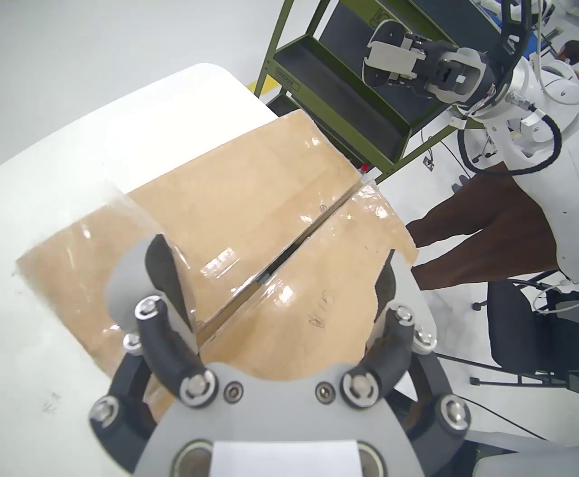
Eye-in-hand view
> The green metal rack at 325,81 and the surface at 488,284: distance (inches)?
approximately 48.5 inches
> What's the camera's distance to the green metal rack at 325,81 (inches)?
approximately 36.0 inches
> how far apart the surface at 145,109 and the surface at 239,214
I need it in inches.
approximately 12.8 inches
